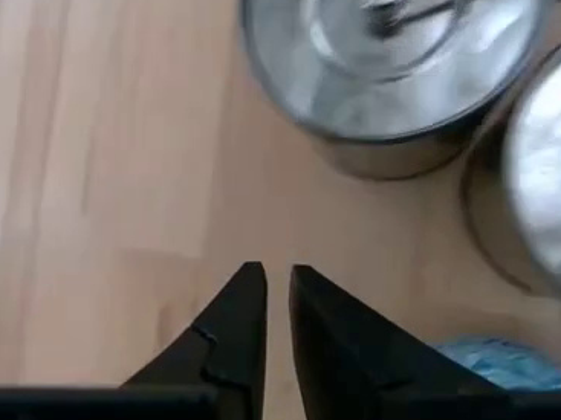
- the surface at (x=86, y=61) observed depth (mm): 246
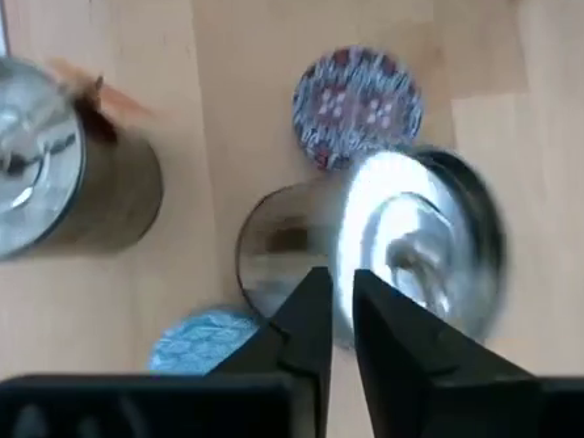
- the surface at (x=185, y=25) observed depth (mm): 246
